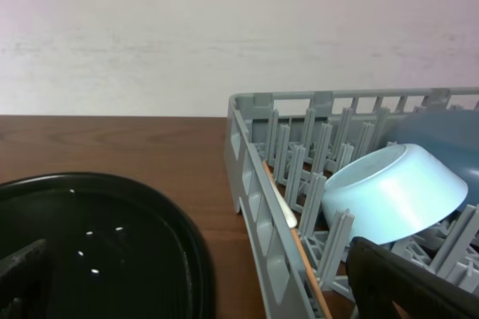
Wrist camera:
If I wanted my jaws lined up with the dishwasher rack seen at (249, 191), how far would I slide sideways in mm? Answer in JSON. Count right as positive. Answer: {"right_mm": 49}
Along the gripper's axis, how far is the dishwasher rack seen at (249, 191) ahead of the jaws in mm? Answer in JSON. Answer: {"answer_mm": 181}
